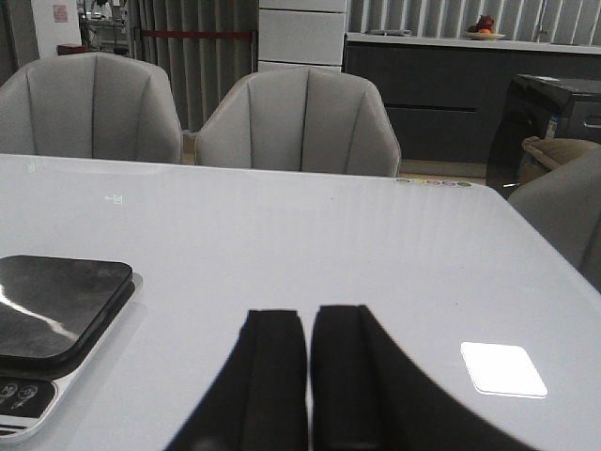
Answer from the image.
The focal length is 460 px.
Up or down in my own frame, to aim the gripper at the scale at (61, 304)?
Down.
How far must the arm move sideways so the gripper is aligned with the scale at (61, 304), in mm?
201 millimetres to the left.
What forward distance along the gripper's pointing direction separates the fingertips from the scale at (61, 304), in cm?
23.8 centimetres.
